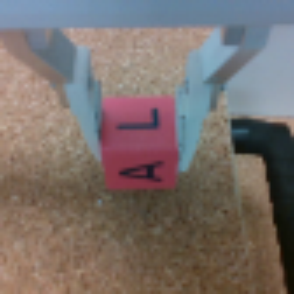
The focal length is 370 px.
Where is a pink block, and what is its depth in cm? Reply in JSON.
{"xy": [138, 141], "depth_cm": 17.4}
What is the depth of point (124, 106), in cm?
18.6
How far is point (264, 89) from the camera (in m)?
0.52
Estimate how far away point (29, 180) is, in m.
0.21
